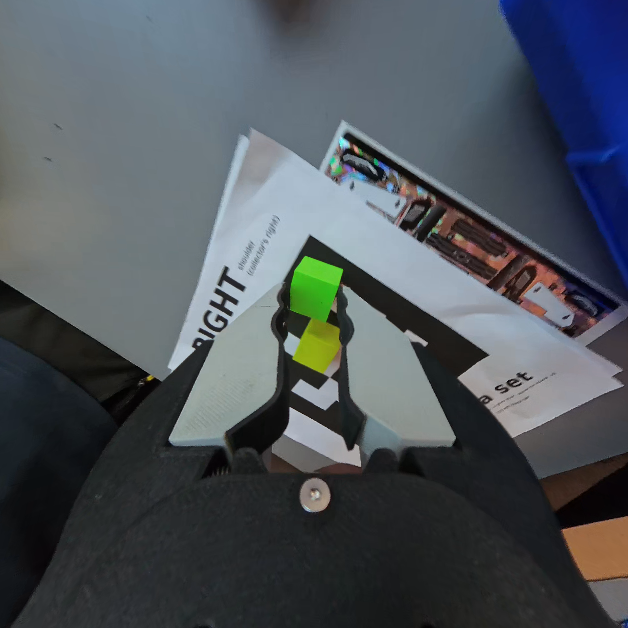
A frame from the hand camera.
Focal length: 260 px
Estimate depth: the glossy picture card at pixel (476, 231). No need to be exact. In this image, the depth of the glossy picture card at pixel (476, 231) is roughly 15 cm.
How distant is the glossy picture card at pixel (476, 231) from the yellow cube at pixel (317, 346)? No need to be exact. The straight-line distance between the yellow cube at pixel (317, 346) and the glossy picture card at pixel (476, 231) is 12 cm.
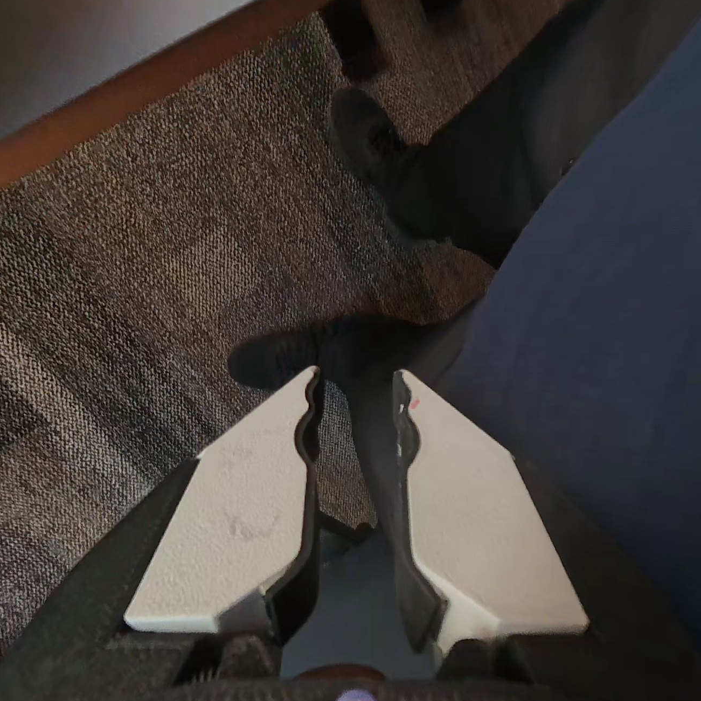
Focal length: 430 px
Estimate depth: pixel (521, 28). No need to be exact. In this image, the depth of pixel (521, 28) is roughly 96 cm.
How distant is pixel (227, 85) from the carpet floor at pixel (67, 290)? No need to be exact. The straight-line distance between the carpet floor at pixel (67, 290) and pixel (227, 85) is 43 cm.
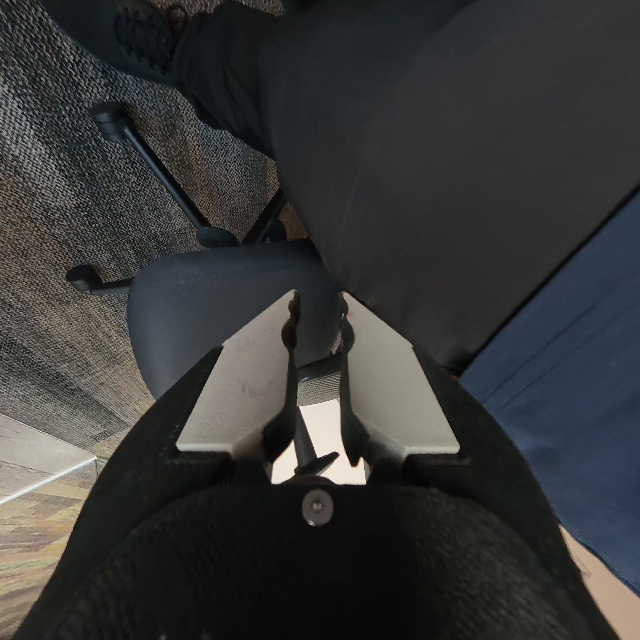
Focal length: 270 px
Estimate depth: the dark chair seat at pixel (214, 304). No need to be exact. In this image, the depth of the dark chair seat at pixel (214, 304) is roughly 39 cm.
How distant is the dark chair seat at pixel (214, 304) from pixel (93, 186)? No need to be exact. The straight-line distance between pixel (93, 186) and the dark chair seat at pixel (214, 304) is 49 cm.
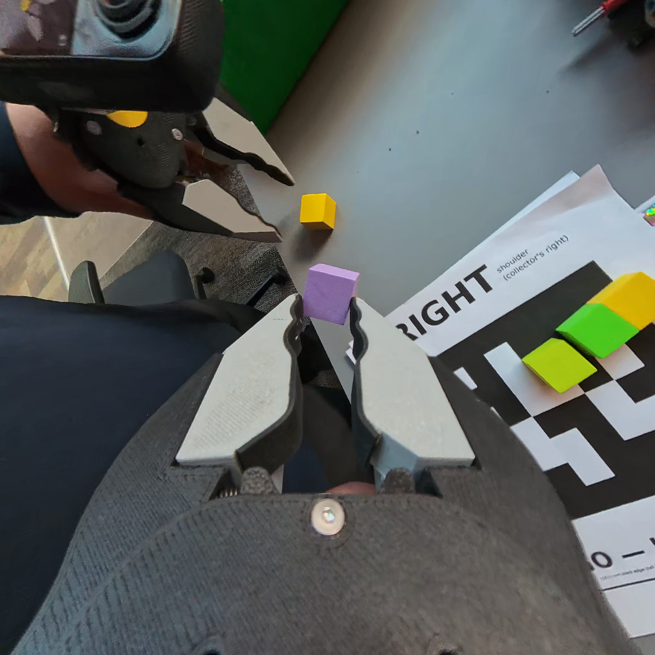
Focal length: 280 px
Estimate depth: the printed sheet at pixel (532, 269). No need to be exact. In this image, the depth of the printed sheet at pixel (532, 269) is roughly 21 cm.
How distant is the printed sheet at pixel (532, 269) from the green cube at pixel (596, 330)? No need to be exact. The straight-line distance between the green cube at pixel (596, 330) and the printed sheet at pixel (532, 269) is 6 cm.
